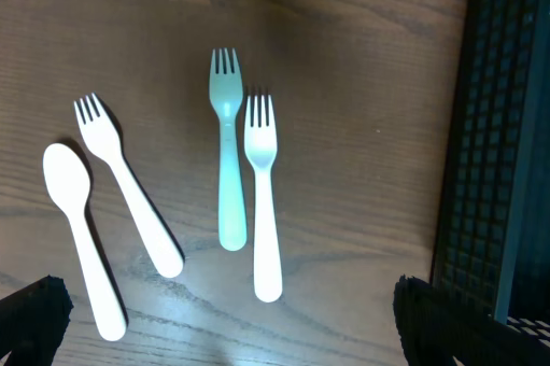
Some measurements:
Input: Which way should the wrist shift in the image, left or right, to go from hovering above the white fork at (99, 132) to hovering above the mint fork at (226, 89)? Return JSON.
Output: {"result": "right"}
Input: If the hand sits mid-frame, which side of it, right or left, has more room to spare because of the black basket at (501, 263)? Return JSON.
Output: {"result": "left"}
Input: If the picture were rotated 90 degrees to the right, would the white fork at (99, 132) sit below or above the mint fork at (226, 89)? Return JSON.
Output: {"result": "above"}
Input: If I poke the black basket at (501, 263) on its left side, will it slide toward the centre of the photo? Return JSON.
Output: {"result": "no"}
